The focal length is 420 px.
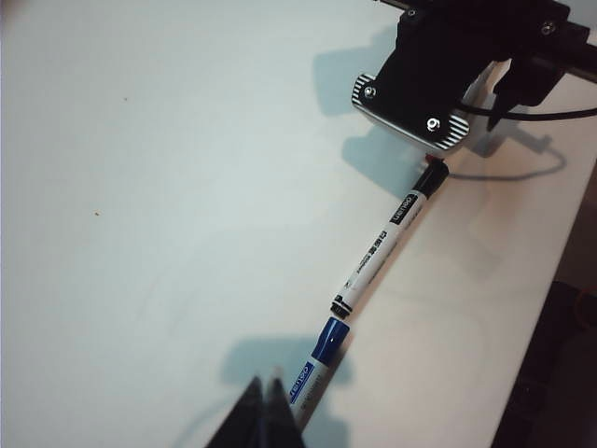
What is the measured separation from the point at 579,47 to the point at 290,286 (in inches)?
9.44

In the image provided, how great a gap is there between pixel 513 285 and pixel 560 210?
0.071 metres

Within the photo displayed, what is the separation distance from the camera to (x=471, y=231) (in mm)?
327

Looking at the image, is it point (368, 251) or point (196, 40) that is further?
point (196, 40)

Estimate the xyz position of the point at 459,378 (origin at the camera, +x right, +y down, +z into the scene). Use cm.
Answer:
(10.5, 10.5, 29.3)

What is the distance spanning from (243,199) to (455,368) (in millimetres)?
209

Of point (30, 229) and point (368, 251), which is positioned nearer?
point (368, 251)

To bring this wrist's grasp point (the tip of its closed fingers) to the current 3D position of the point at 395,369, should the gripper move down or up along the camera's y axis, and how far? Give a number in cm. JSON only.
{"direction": "down", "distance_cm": 6.4}

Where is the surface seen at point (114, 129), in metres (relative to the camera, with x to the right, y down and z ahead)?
(-0.181, -0.090, 0.401)

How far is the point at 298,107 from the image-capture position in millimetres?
386

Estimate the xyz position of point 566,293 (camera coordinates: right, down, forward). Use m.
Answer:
(0.559, 0.147, 0.916)

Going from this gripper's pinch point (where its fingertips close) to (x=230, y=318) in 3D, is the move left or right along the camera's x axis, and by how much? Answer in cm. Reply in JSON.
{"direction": "left", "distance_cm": 4.9}

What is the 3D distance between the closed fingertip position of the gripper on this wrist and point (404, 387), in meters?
0.227

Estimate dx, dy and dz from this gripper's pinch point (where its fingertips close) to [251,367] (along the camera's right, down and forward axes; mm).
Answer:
(-31, 66, 217)

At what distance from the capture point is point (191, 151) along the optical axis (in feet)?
1.256

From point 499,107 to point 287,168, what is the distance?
0.554 feet

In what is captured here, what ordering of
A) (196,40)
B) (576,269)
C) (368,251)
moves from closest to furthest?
(368,251) → (196,40) → (576,269)

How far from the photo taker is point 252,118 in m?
0.388

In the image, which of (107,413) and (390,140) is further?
(390,140)

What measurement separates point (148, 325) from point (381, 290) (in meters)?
0.183

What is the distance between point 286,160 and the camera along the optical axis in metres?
0.368

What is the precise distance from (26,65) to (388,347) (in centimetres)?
45.5

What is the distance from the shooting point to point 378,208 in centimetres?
34.3

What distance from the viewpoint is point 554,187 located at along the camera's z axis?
0.331m

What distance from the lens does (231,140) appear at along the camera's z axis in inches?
15.04

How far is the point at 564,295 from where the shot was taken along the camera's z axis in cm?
91.5

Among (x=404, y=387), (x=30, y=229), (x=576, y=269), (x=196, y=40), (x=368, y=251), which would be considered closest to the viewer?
(x=404, y=387)
